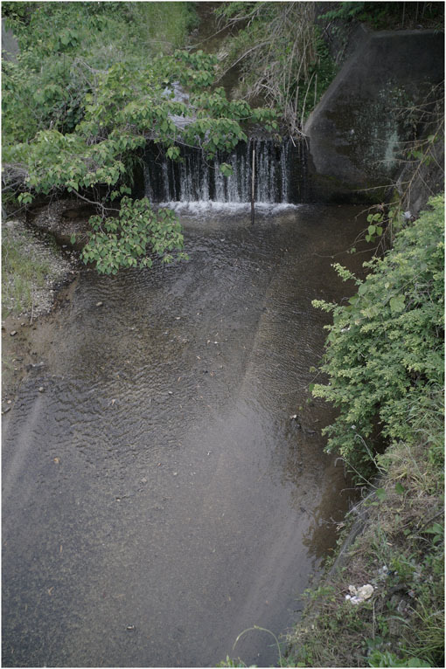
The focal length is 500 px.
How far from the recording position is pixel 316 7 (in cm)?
914

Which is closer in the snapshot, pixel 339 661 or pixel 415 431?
pixel 339 661

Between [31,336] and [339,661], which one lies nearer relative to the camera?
[339,661]

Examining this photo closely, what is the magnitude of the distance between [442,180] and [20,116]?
586 cm

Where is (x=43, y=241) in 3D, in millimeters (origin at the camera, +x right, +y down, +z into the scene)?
(-2939, -1523, 8195)

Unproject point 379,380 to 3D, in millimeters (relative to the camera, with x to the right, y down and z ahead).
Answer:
(1273, 372, 4062)

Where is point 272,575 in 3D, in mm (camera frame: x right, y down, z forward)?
(413, 2012, 4184)

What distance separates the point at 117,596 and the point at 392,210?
595 cm

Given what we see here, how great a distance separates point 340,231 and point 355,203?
3.11 feet

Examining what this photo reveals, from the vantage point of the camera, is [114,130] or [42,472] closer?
[42,472]

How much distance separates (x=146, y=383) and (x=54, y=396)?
1073 mm

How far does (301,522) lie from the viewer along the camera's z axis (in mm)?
4555

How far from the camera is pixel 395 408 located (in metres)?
3.92

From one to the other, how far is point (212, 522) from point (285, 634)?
1133mm

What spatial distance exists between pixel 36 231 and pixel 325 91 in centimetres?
550

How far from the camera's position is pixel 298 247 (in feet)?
26.3

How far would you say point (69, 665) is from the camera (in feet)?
12.2

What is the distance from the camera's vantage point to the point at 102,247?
21.6 feet

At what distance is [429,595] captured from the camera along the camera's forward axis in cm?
280

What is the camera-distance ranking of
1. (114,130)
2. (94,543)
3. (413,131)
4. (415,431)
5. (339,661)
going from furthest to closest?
(413,131)
(114,130)
(94,543)
(415,431)
(339,661)

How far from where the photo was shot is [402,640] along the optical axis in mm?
2760

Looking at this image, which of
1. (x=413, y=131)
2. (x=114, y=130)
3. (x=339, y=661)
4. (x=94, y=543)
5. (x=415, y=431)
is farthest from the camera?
(x=413, y=131)

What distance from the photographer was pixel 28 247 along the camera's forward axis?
798 cm
